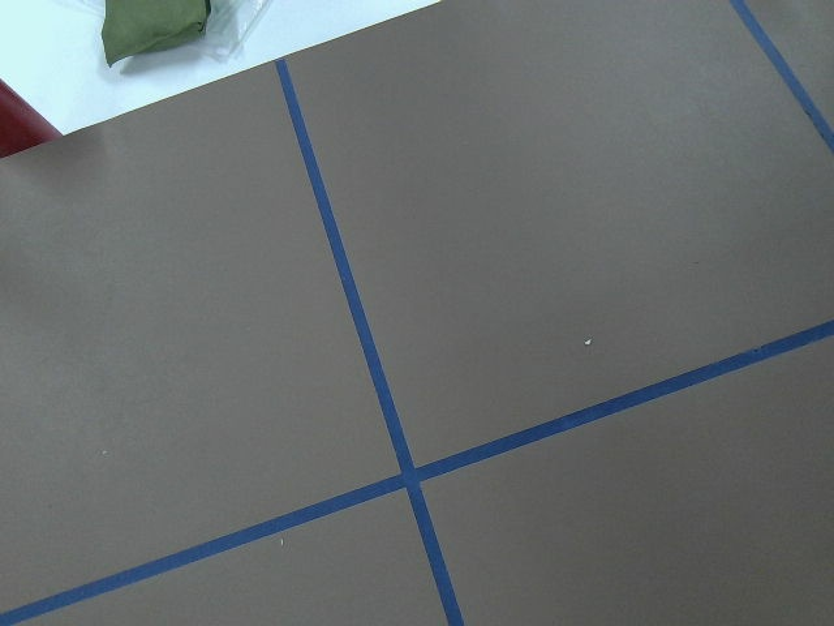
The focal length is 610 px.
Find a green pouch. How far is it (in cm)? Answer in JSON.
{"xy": [157, 25], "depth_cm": 68.7}
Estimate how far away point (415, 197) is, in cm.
50.3
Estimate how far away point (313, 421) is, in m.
0.454
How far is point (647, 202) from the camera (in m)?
0.479
